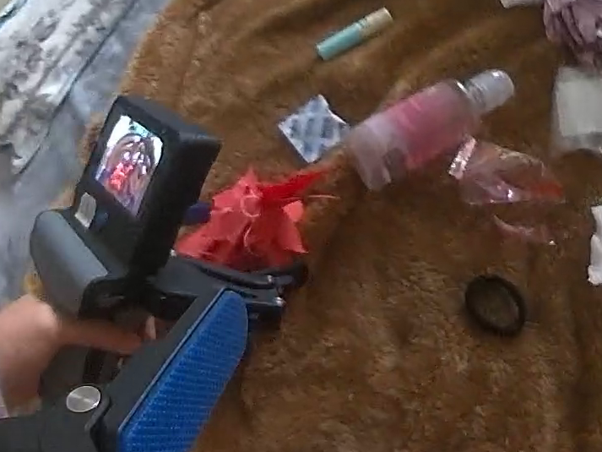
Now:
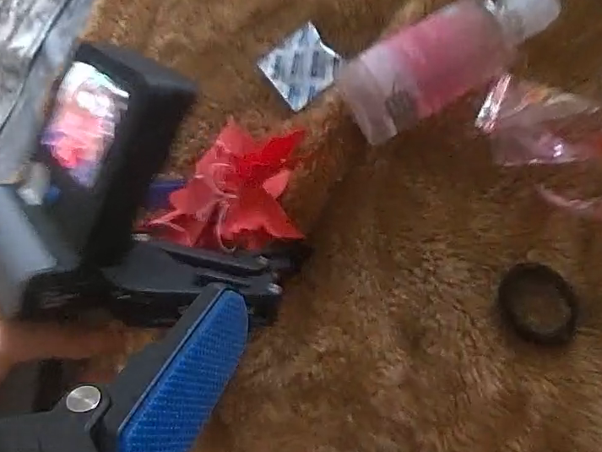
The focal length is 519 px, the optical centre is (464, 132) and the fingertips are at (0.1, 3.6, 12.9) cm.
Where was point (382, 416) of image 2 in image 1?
[377, 392]
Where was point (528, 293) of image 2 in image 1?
[487, 297]
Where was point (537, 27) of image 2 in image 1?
[496, 103]
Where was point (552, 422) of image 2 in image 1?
[507, 393]
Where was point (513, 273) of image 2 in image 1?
[476, 282]
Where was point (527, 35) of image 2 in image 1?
[488, 109]
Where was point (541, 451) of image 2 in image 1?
[500, 415]
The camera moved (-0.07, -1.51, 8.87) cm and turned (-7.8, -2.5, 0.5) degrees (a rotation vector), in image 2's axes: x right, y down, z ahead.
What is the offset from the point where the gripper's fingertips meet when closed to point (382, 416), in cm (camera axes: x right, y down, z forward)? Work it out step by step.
Match in image 1: (377, 392)
Lens distortion: noticeable, but triangulation still works here
With the camera's turn undone = (377, 392) rotated by (7.8, 2.5, -0.5) degrees = (406, 308)
Parallax in y = 308 - 416 = -108 px
Pixels from centre = 308 - 132 = 176 px
Depth = (focal length * move down - pixels from centre * move ahead) / parallax = (519 * (-1.51) - 176 * 8.87) / (-108) = (-783.69 - 1561.12) / (-108) = -2344.81 / (-108) = 21.7 cm
Right of the camera ≈ -3.9 cm
Down from the camera ≈ 13.4 cm
From the fingertips = (right, down, depth) - fingertips = (-3.9, 13.4, 21.7) - (0.1, 3.6, 12.9) = (-4.0, 9.8, 8.8) cm
If I closed now, would that point be between the fingertips? no
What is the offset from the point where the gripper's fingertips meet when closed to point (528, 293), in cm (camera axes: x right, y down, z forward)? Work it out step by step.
Match in image 1: (487, 297)
Lens distortion: small
With the camera's turn undone = (487, 297) rotated by (7.8, 2.5, -0.5) degrees = (510, 222)
Parallax in y = 222 - 293 = -71 px
Pixels from centre = 222 - 132 = 90 px
Depth = (focal length * move down - pixels from centre * move ahead) / parallax = (519 * (-1.51) - 90 * 8.87) / (-71) = (-783.69 - 798.3) / (-71) = -1581.99 / (-71) = 22.3 cm
Right of the camera ≈ 2.8 cm
Down from the camera ≈ 7.2 cm
From the fingertips = (right, down, depth) - fingertips = (2.8, 7.2, 22.3) - (0.1, 3.6, 12.9) = (2.7, 3.6, 9.4) cm
If I closed now, would that point be between the fingertips? no
